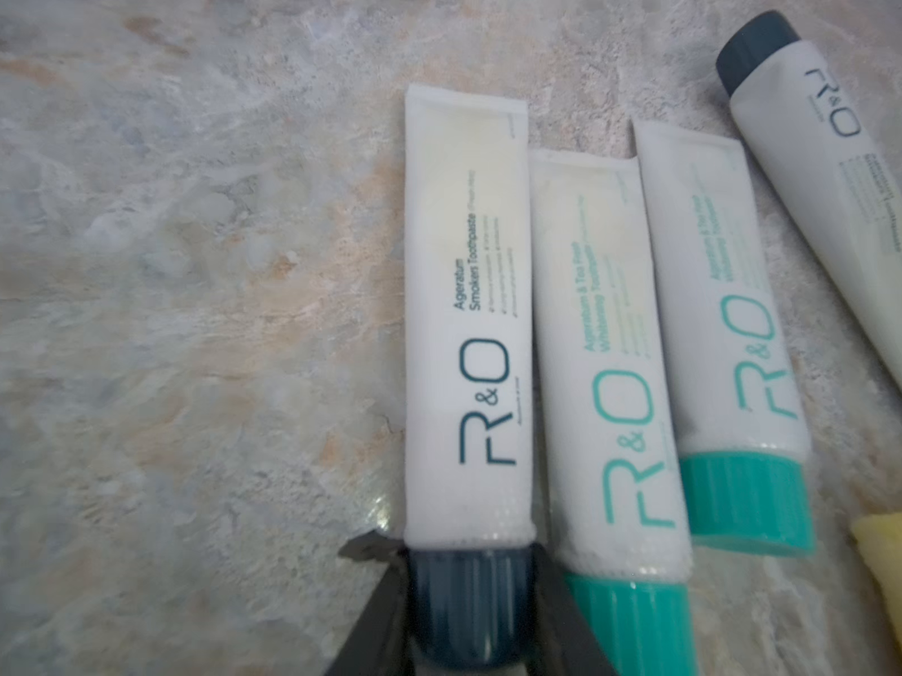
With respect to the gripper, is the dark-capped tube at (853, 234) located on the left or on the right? Right
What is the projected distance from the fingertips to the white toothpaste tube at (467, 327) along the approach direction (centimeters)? 2.7 cm
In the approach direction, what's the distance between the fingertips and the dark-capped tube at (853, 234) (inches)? 3.3 in
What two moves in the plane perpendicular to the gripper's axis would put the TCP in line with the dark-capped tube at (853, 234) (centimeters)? Right 14.6 cm, up 5.6 cm
